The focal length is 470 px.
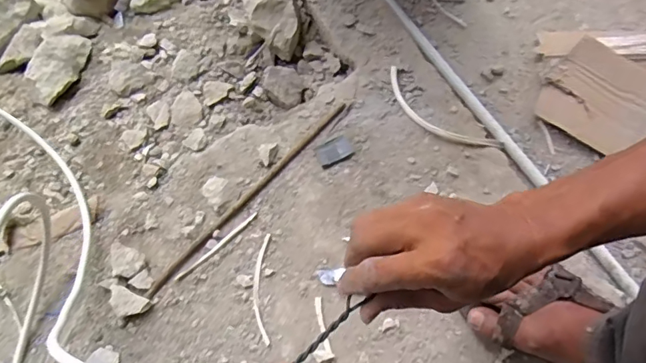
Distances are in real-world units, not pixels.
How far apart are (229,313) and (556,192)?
400mm

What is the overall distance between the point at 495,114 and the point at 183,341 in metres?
0.544

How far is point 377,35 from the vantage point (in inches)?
28.53

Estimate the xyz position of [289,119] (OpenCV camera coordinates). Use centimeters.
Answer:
(-4.7, -8.8, 66.9)

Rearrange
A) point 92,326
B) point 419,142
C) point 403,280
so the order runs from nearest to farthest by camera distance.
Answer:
point 403,280 → point 92,326 → point 419,142

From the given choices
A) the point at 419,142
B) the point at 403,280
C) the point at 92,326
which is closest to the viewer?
the point at 403,280

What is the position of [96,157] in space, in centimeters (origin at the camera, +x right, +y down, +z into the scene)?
(-30.9, -3.3, 64.6)

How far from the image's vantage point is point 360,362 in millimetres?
568

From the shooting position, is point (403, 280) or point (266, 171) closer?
point (403, 280)

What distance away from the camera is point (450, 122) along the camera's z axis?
0.658 metres

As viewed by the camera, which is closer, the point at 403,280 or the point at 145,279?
the point at 403,280

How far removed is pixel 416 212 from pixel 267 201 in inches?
12.89

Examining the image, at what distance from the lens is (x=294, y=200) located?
0.623m

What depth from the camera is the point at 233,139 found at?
0.653 metres

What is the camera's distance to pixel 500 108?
2.395 feet

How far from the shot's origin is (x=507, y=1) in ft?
2.679

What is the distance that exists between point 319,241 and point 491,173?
0.811 ft

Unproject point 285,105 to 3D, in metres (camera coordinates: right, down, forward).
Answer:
(-0.056, -0.112, 0.702)

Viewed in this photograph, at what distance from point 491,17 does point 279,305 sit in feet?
1.941

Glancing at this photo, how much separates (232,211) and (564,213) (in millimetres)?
395

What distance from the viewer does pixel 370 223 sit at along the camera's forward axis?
341 mm

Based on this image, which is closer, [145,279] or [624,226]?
[624,226]

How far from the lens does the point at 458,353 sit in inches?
22.46
